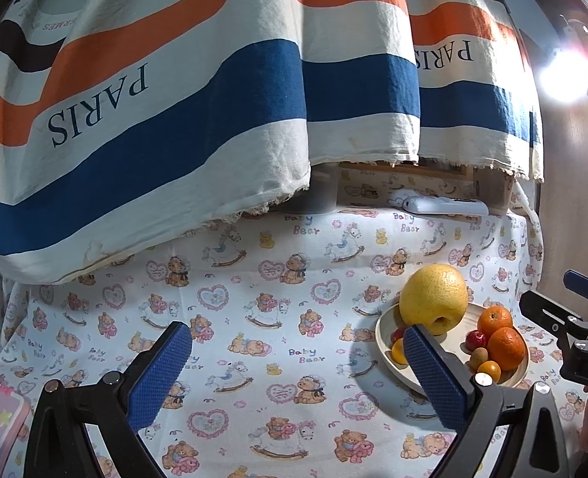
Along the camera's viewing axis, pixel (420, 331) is 9.1 cm out.
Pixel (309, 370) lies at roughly 23.3 cm from the camera.
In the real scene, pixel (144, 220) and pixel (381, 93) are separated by 23.9 cm, point to point.
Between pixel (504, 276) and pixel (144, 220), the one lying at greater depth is pixel (504, 276).
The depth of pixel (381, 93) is 19.9 cm.
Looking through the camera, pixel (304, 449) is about 14.1 cm away.
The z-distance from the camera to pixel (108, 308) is 24.6 cm.
